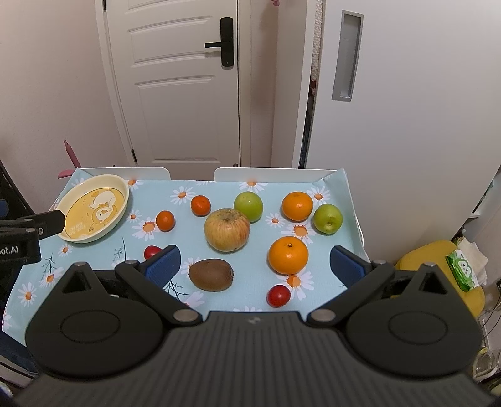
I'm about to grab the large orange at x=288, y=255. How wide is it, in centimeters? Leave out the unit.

6.1

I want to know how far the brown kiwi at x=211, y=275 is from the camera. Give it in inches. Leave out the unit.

12.4

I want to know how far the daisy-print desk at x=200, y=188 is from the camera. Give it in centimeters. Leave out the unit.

50.4

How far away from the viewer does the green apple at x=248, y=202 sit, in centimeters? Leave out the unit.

41.0

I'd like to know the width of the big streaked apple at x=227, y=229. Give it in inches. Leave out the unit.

2.9

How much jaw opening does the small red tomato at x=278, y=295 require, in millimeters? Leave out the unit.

35

